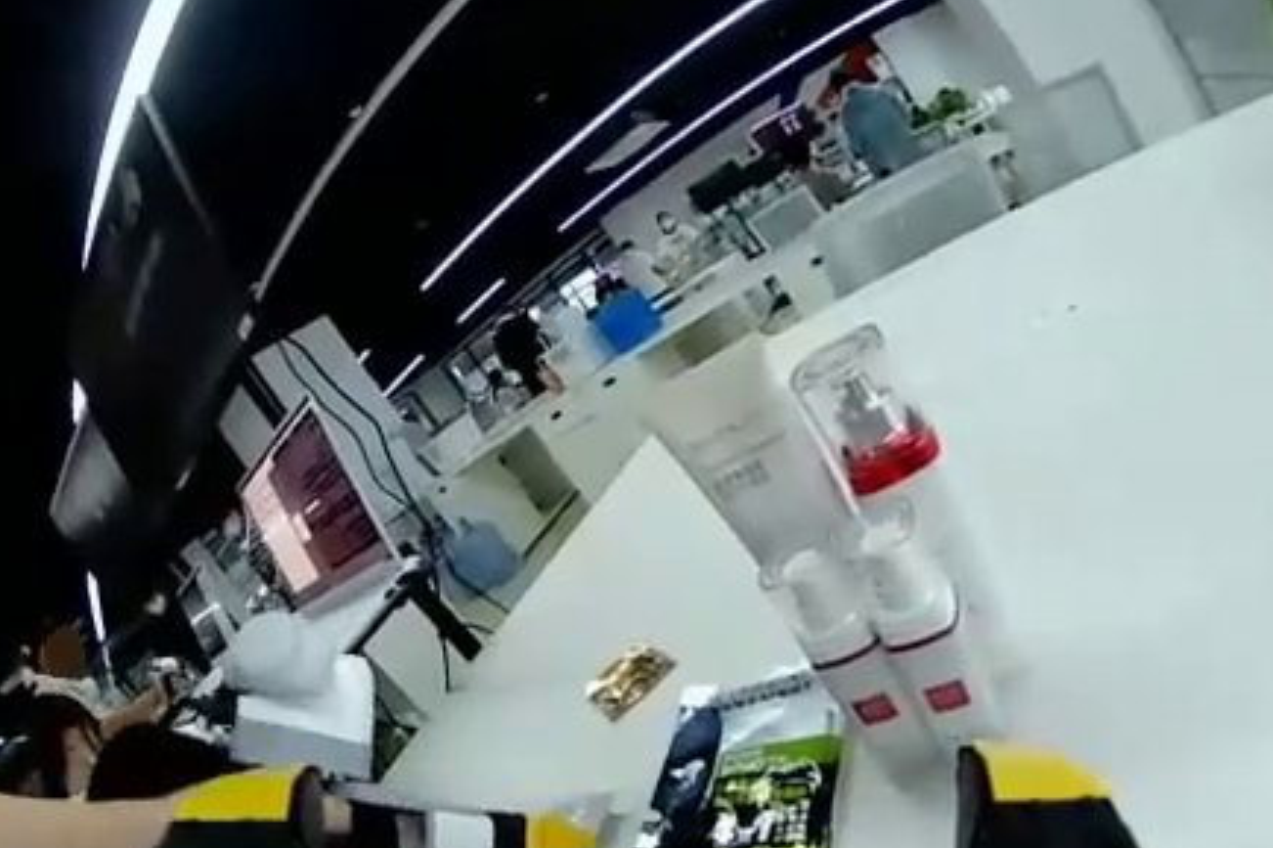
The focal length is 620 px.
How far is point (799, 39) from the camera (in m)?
4.153
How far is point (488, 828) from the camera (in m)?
0.233
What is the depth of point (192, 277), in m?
0.488
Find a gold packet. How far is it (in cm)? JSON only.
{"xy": [626, 682], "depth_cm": 45.1}
